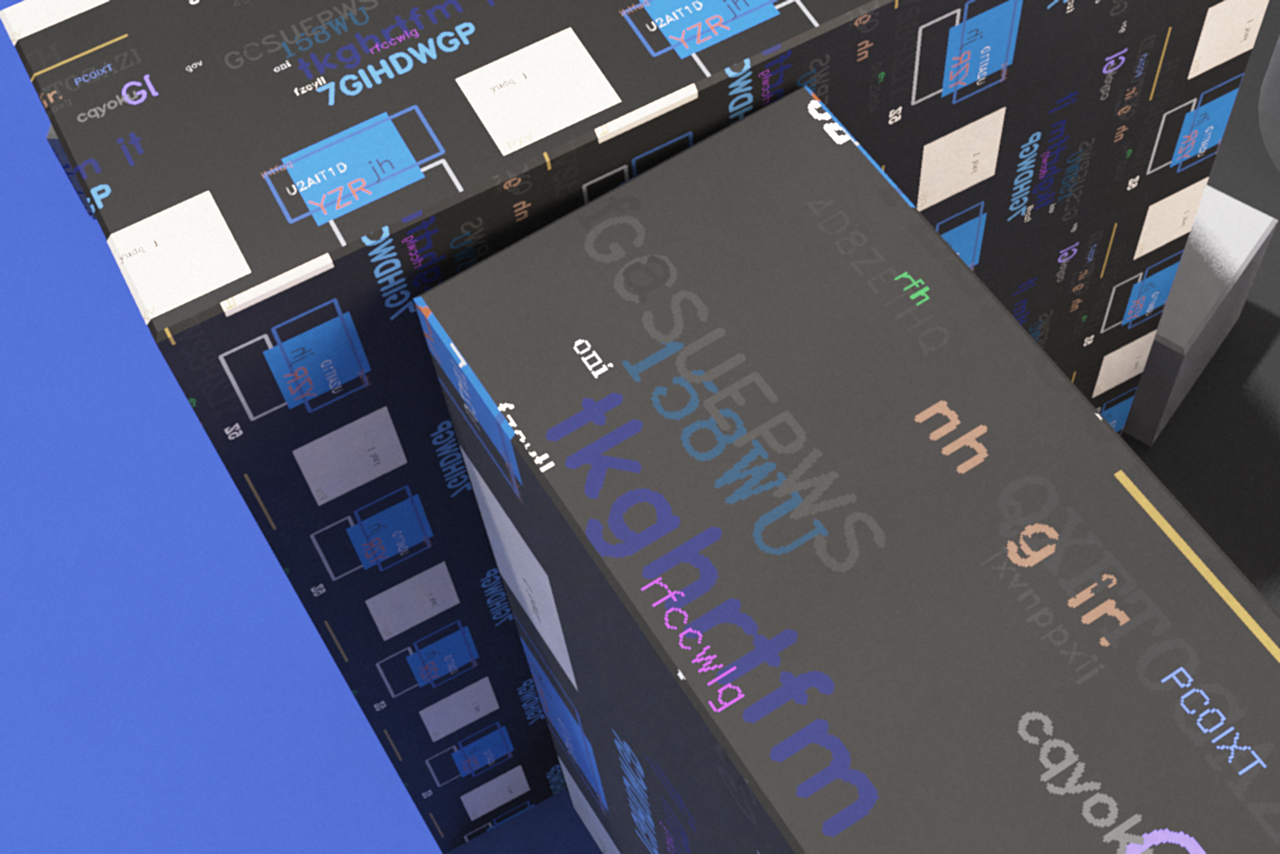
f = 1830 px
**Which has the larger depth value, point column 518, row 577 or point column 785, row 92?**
point column 518, row 577

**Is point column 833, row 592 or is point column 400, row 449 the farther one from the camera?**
point column 400, row 449

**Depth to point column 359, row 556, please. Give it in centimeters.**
28.0

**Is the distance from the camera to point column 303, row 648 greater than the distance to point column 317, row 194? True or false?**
True.

